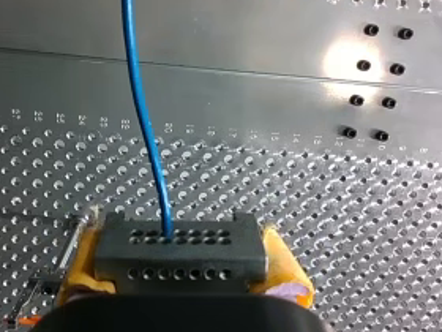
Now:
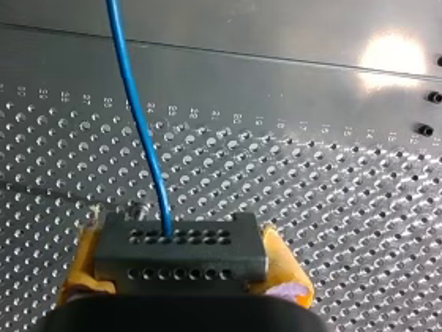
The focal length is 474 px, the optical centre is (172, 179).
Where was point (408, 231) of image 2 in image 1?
[340, 230]
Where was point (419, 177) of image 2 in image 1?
[346, 178]
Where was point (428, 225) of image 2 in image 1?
[359, 223]
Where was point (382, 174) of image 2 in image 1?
[311, 176]
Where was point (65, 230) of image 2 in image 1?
[3, 246]
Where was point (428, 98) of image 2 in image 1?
[350, 101]
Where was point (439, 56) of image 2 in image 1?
[358, 60]
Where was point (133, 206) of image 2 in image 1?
[71, 219]
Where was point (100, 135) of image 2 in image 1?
[32, 149]
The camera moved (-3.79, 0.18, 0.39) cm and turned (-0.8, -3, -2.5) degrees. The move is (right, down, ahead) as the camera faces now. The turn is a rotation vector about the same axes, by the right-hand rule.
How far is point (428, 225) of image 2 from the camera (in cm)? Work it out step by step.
Same point in image 1: (359, 223)
Lens distortion: small
With the camera's turn undone = (359, 223) rotated by (0.8, 3, 2.5) degrees = (386, 226)
Parallax in x = 386 - 428 = -42 px
Pixels from centre = 386 - 172 = 214 px
Depth = (focal length * move right - pixels from centre * move ahead) / parallax = (474 * (-3.79) - 214 * 0.39) / (-42) = (-1796.46 - 83.46) / (-42) = -1879.92 / (-42) = 44.8 cm
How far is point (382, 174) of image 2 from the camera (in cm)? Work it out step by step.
Same point in image 1: (311, 176)
Lens distortion: small
With the camera's turn undone = (311, 176) rotated by (0.8, 3, 2.5) degrees = (339, 176)
Parallax in x = 339 - 382 = -43 px
Pixels from centre = 339 - 172 = 167 px
Depth = (focal length * move right - pixels from centre * move ahead) / parallax = (474 * (-3.79) - 167 * 0.39) / (-43) = (-1796.46 - 65.13) / (-43) = -1861.59 / (-43) = 43.3 cm
